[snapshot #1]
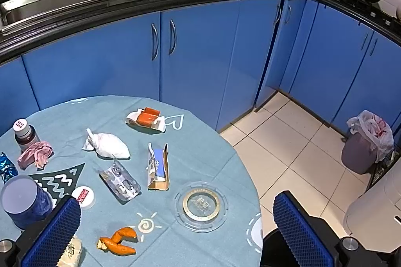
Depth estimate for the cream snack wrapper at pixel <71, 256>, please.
0.266 m
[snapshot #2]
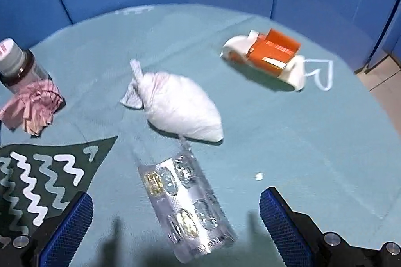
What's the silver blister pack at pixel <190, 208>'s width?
0.043 m
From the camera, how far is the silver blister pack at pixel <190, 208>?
0.156 m
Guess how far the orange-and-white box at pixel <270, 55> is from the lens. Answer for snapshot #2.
0.180 m
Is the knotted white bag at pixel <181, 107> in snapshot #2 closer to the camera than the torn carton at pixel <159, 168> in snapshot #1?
yes
